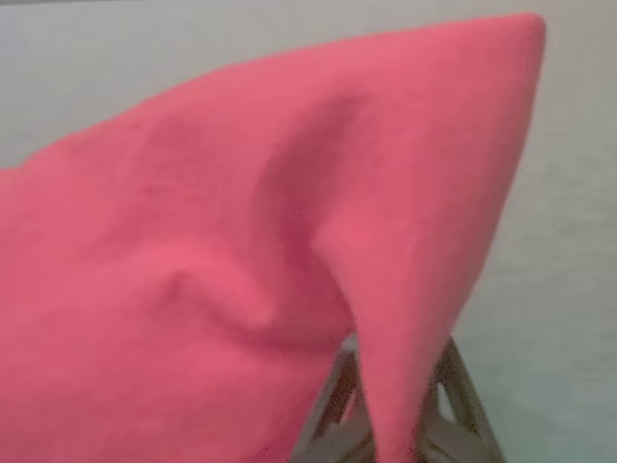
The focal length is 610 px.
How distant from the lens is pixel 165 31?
0.332 m

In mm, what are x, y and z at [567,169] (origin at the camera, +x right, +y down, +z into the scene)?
(92, -22, 210)

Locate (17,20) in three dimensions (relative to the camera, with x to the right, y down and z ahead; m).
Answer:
(-0.159, -0.116, 0.372)

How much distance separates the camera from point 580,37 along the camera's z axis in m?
0.283

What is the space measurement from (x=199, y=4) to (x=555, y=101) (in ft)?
0.689

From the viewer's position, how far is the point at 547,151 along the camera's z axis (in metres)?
0.220

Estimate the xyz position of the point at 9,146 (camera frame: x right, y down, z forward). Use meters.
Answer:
(-0.118, -0.033, 0.264)

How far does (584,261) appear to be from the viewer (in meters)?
0.180

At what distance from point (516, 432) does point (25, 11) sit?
1.187 feet

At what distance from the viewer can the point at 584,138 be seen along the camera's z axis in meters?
0.222

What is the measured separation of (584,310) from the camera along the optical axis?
0.548 feet

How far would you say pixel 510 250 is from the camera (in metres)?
0.186

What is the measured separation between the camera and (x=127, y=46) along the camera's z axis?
0.324m

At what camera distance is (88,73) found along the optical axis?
0.303m
